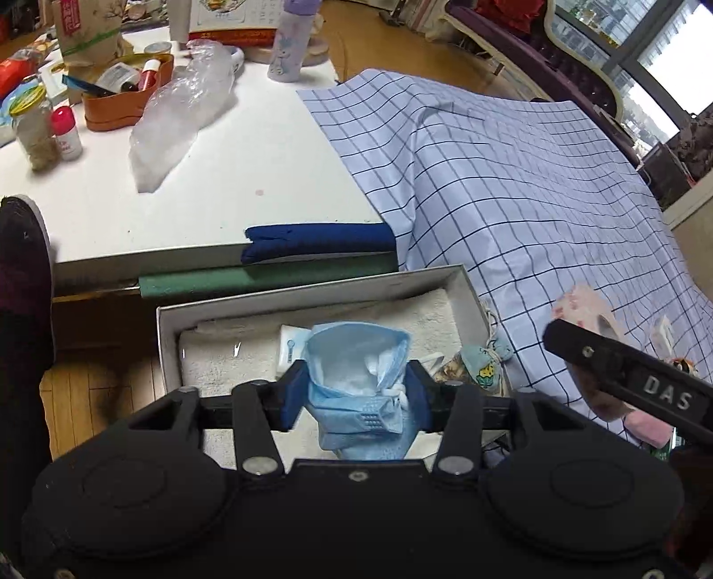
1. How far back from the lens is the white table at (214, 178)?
Estimated at 15.1 inches.
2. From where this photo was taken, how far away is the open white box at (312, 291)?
About 12.3 inches from the camera.
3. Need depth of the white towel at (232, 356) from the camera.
That's 12.7 inches.
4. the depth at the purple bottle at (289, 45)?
That's 18.2 inches.
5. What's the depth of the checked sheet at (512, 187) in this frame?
Somewhere near 17.1 inches.
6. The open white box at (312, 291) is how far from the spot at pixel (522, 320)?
It comes to 9.1 inches.
